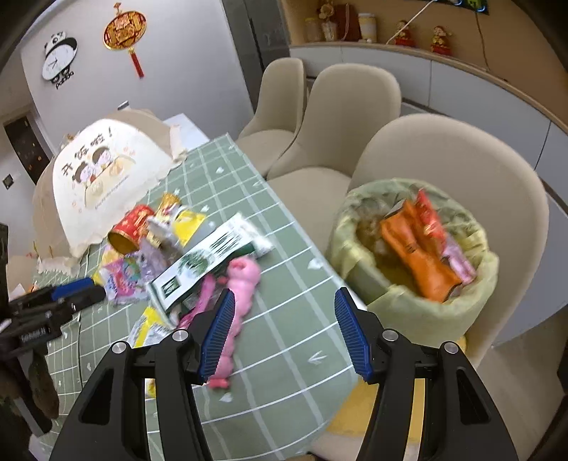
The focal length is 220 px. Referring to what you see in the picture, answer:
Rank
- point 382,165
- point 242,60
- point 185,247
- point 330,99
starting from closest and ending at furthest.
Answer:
point 185,247, point 382,165, point 330,99, point 242,60

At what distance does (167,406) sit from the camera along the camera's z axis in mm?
39

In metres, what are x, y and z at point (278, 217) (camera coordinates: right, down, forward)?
(-0.007, -0.029, 0.312)

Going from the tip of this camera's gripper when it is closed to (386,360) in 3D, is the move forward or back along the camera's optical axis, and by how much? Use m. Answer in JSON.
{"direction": "back", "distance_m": 0.067}

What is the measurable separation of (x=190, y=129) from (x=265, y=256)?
25.64 inches

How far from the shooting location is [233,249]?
0.822 feet

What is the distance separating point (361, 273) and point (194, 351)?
178mm

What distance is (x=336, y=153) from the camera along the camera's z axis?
2.748 feet

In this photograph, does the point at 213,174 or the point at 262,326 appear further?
the point at 213,174

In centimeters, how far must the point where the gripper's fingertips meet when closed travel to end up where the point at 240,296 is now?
10.5

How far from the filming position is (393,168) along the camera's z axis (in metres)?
0.296

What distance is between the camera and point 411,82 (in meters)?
0.511

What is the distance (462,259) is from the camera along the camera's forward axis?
0.206 meters

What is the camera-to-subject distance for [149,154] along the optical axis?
0.458 metres

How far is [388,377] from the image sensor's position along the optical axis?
0.170 feet

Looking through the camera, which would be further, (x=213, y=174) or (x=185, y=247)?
(x=213, y=174)

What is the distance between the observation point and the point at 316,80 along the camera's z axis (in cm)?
68.8

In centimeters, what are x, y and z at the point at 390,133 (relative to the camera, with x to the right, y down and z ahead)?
(16.3, -16.1, 27.9)

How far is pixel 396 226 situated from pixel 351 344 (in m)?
0.204

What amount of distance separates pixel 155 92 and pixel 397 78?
1.770m

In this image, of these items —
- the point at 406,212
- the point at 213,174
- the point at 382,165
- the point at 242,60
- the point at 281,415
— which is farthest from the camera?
the point at 242,60

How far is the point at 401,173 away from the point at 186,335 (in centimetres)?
34.0

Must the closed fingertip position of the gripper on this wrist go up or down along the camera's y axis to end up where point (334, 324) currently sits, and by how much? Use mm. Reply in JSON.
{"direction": "down", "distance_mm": 51}

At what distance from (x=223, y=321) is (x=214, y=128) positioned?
6.903 feet

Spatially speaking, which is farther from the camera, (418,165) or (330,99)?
(330,99)

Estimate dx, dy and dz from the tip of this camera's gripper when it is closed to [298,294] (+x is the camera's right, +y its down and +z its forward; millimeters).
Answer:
(15, 25, 107)

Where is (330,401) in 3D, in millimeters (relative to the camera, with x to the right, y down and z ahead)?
(43, 151, 159)
